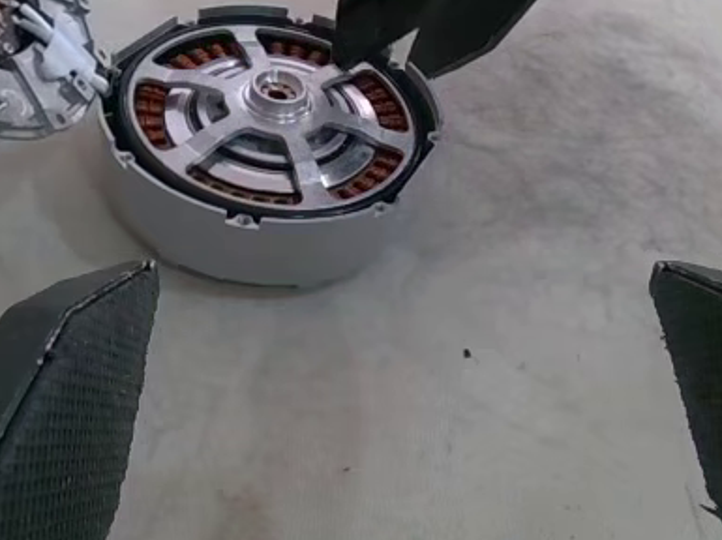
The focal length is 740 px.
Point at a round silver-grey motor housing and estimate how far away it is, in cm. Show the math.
Pixel: (265, 164)
Opposite edges: (101, 113), (419, 180)
Size in the image = √((419 - 101)² + (180 - 113)²) = 325 px
Physical size ≈ 9.1 cm
Distance = focal length × physical size / size in the image = 740 × 9.1 / 325 = 20.7 cm
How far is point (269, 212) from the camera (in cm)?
19.1
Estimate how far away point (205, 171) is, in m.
0.197
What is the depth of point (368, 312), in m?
0.215
